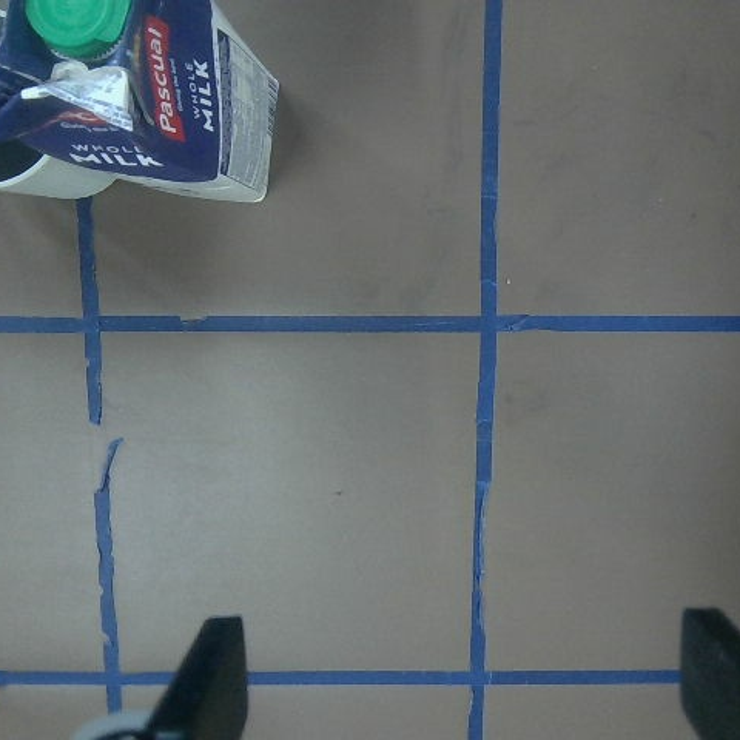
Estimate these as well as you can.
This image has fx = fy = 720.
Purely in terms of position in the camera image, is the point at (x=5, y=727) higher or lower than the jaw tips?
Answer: lower
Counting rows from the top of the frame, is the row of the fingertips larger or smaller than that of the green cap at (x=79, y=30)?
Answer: larger
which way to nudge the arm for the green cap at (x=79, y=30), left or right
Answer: left
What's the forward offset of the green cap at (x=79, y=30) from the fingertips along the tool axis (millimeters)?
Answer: 84
